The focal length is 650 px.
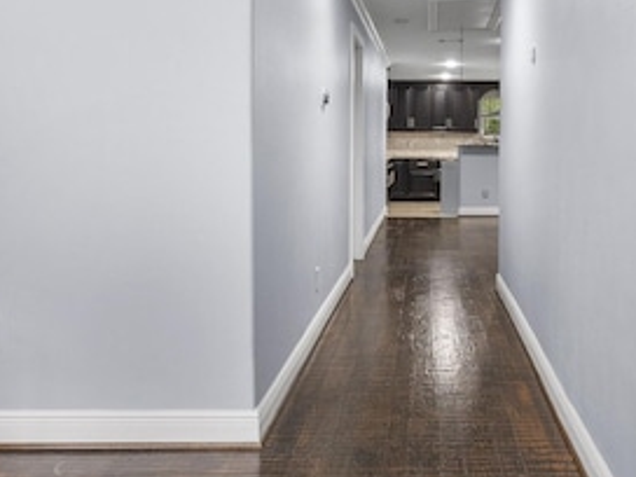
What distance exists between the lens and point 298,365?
3.43 metres

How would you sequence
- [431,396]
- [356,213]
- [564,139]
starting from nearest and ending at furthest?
[564,139]
[431,396]
[356,213]

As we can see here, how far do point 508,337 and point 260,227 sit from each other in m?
1.86

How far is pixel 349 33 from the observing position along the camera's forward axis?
212 inches

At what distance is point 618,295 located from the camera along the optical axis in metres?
1.87

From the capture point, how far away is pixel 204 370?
2724 millimetres

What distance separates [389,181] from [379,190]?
2588 mm

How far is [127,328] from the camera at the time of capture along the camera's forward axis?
274cm

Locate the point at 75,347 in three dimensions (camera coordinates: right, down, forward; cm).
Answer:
(-90, 40, 278)

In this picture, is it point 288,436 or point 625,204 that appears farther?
point 288,436

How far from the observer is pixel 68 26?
2.61m

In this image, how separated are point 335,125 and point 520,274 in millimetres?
1801

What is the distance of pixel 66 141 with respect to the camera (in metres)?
2.67

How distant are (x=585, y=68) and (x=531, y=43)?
1255mm

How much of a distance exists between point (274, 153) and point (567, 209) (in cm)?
131

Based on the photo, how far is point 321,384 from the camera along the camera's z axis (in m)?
3.31

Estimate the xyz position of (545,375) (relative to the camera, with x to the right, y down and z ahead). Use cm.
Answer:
(108, 64, 299)

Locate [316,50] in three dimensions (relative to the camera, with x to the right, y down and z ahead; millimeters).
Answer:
(9, -1149, 3921)

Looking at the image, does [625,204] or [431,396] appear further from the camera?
[431,396]

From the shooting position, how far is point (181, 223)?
2654 mm

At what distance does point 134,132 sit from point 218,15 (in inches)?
21.8

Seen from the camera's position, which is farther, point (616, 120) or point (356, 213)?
point (356, 213)

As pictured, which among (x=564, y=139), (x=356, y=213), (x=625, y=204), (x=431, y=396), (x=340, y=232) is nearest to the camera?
(x=625, y=204)
